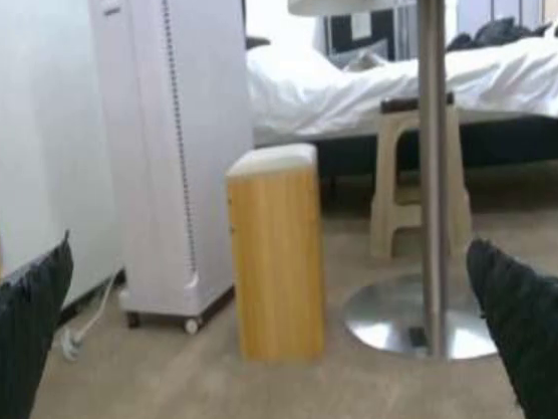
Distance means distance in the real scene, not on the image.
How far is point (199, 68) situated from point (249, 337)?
0.636 metres

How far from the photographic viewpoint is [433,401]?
1043 millimetres

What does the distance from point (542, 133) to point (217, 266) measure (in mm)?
1476

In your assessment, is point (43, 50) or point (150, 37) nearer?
point (150, 37)

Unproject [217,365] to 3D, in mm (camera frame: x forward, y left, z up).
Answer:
(1305, 172, -320)

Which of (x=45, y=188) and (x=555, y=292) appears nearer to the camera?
(x=555, y=292)

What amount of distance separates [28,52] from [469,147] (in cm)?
184.4

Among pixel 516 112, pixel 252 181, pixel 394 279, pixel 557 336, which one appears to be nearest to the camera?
pixel 557 336

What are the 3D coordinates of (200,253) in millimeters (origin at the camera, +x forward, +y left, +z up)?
(1503, 250, -103)

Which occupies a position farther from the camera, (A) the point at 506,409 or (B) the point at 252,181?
(B) the point at 252,181

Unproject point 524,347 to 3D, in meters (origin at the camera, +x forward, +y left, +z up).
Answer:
(0.106, -0.052, -0.022)

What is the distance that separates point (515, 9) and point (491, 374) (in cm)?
419.3

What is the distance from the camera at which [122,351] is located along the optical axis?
57.13 inches

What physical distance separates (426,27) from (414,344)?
23.27 inches

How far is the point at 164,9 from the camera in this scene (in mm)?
1339

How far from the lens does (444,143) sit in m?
1.331

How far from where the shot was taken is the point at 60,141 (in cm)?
174.6

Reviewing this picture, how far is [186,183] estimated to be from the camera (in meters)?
1.436

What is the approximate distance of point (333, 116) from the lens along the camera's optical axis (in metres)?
2.404

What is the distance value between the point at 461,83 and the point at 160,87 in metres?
1.405

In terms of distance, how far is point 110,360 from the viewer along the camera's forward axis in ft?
4.608

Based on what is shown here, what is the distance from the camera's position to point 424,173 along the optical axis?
4.417 ft

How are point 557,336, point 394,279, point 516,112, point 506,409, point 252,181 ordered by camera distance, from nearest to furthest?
1. point 557,336
2. point 506,409
3. point 252,181
4. point 394,279
5. point 516,112
